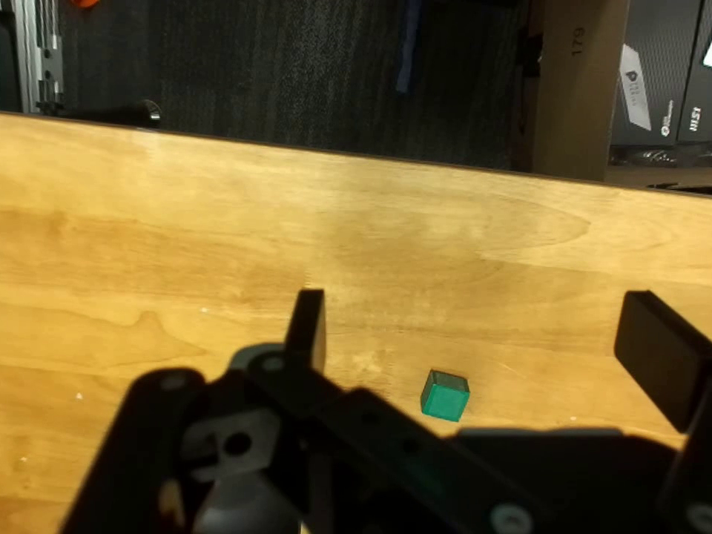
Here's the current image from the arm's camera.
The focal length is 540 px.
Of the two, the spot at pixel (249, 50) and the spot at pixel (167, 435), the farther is the spot at pixel (249, 50).
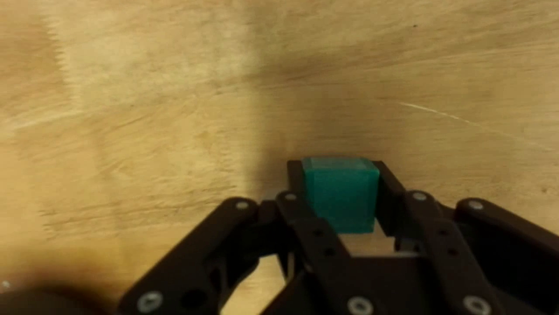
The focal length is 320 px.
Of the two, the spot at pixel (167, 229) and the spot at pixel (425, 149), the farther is the spot at pixel (167, 229).
